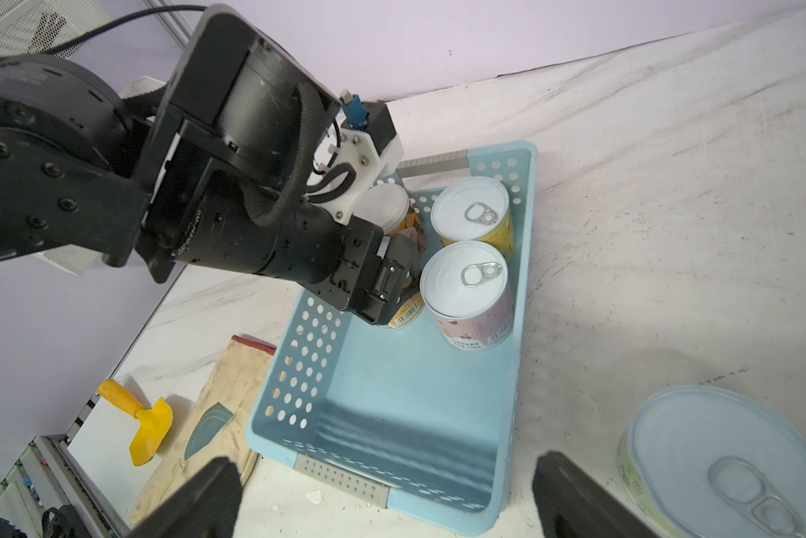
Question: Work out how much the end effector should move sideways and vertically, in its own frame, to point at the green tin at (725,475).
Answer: right by 17.1 cm; down by 6.6 cm

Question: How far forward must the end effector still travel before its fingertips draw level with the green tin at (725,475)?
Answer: 4.6 cm

